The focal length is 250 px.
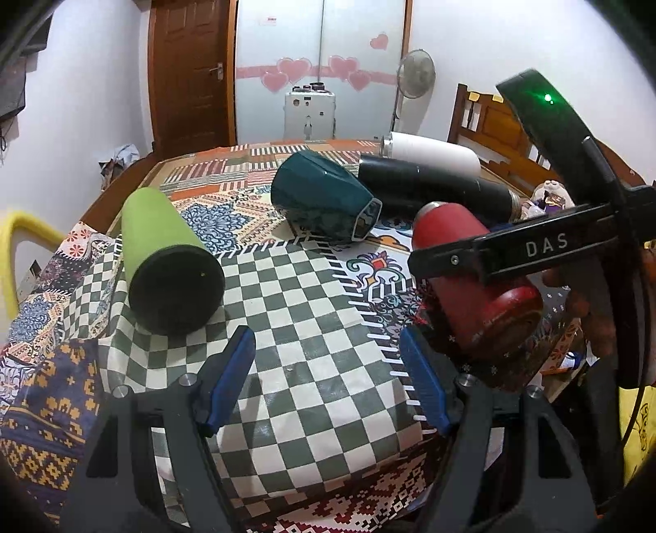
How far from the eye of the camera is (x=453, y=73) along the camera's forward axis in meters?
1.295

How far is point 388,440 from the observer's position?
0.349 feet

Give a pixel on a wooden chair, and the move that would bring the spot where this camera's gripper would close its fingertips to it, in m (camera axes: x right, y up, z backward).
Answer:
(487, 122), offset (1.015, 0.934, -1.052)

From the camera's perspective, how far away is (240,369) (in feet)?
0.288

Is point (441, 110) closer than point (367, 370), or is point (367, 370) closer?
point (367, 370)

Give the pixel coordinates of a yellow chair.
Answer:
(24, 220)

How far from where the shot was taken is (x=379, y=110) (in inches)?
79.77

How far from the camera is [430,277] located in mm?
147

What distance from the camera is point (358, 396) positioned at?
12.3cm

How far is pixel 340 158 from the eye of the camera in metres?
1.051

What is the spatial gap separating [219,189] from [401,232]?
0.706 m

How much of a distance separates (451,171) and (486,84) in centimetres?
160.7

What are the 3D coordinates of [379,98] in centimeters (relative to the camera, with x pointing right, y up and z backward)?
(47.7, 153.5, -194.6)

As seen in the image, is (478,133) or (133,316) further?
(478,133)

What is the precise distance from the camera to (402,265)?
21.2 centimetres

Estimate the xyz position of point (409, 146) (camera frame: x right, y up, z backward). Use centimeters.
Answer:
(10.2, 14.7, -28.2)

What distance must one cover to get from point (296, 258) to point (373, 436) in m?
0.152

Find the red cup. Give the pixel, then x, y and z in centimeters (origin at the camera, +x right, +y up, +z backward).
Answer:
(471, 279), at (7.8, -0.9, -12.2)

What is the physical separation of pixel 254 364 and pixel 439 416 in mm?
110
